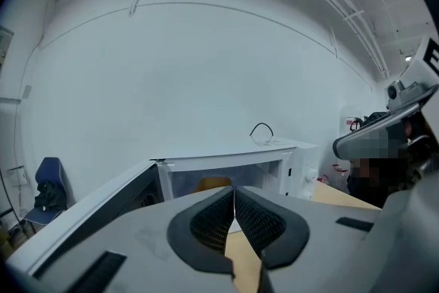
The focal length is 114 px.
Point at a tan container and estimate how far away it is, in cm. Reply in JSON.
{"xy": [212, 183], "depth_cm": 40.0}
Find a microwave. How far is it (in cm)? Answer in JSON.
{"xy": [236, 159], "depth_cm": 23.6}
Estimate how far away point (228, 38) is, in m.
0.747
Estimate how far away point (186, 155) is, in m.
0.212
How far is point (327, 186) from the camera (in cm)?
44.1
